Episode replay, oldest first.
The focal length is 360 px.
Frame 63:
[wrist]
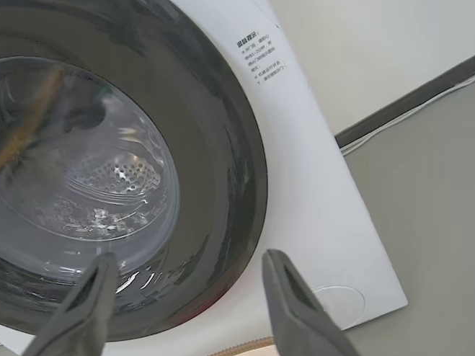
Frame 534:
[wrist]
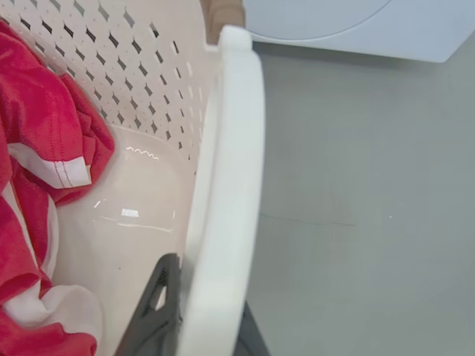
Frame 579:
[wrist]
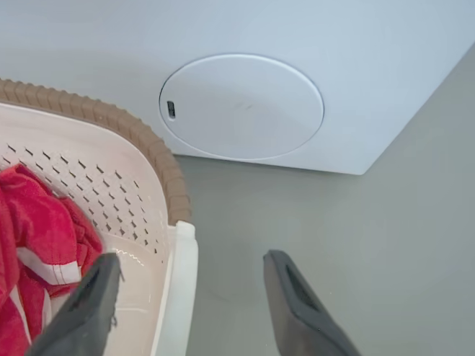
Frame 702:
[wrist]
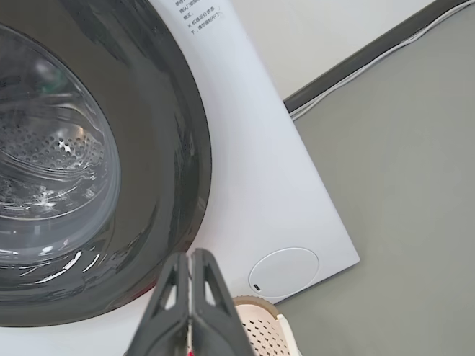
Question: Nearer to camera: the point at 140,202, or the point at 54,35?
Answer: the point at 54,35

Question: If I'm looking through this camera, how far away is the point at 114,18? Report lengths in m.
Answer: 0.321 m

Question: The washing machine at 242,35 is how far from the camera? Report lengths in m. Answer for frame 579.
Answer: 0.210 m

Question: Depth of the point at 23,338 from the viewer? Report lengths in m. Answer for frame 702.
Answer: 0.511 m

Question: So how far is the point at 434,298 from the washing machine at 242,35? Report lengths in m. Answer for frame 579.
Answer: 0.228 m

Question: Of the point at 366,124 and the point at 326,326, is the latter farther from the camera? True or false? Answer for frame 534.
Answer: false

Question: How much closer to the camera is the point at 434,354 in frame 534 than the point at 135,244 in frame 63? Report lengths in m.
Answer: 0.284 m

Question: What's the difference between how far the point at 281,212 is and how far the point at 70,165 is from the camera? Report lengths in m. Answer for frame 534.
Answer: 0.040 m

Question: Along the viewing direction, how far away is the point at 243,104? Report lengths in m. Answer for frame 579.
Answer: 0.256 m

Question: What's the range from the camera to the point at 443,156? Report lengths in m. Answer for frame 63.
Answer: 0.829 m

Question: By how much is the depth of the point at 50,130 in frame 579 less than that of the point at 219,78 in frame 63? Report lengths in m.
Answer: 0.176 m

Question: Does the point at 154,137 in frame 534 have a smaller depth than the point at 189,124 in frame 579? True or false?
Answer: true

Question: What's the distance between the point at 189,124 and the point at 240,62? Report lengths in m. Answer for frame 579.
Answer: 0.071 m

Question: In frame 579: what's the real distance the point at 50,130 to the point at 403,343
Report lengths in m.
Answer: 0.273 m

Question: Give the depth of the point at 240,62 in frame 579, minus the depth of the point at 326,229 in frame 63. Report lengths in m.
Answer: -0.265 m

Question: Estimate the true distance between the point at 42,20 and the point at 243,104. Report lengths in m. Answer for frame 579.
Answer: 0.135 m

